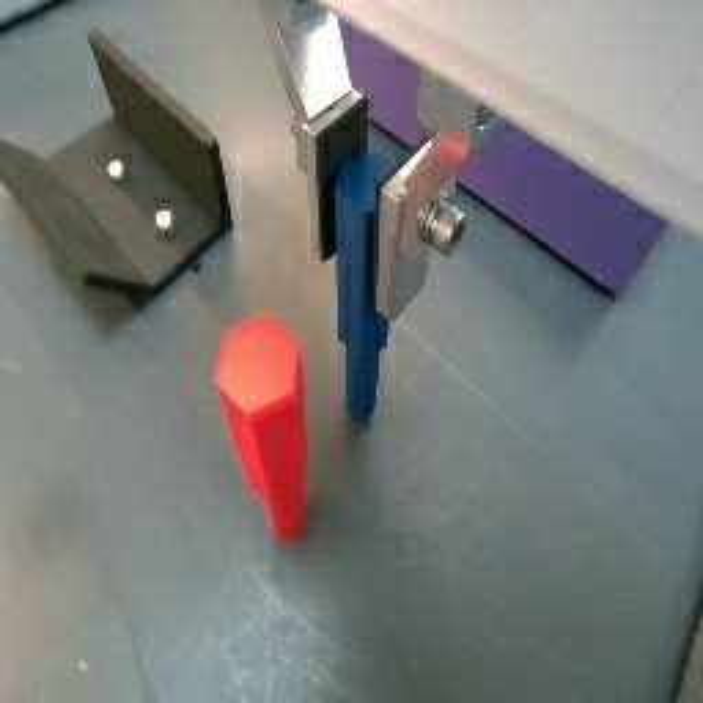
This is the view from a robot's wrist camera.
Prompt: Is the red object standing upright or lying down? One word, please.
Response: Upright

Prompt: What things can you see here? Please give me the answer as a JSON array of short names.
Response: ["red peg", "blue peg", "metal gripper fingers", "black angled bracket", "purple flat panel", "grey metal surface"]

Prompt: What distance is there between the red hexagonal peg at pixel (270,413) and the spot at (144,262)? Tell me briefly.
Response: I get 6.9 in.

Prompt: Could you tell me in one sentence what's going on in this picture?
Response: A gripper holds a blue peg between its metal fingers above a scuffed grey surface, with a red hexagonal peg standing nearby and a black angled bracket and a purple panel further back.

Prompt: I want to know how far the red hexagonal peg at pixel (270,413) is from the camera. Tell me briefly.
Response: That's 4.2 in.

